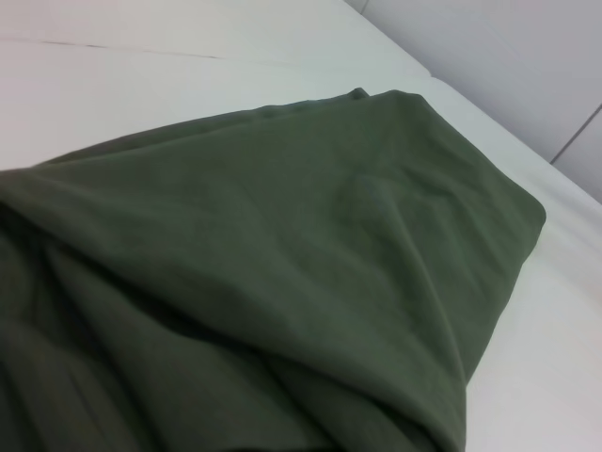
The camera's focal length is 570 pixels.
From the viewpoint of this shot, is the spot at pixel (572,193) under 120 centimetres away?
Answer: yes
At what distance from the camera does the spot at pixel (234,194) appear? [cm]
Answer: I'd say 32.6 centimetres.
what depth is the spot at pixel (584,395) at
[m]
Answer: 0.371 metres or so.
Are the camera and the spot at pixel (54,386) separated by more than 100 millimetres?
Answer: yes
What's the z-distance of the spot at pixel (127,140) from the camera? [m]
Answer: It's about 0.341 metres away.
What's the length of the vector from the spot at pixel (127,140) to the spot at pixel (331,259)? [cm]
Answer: Around 14.0 centimetres.
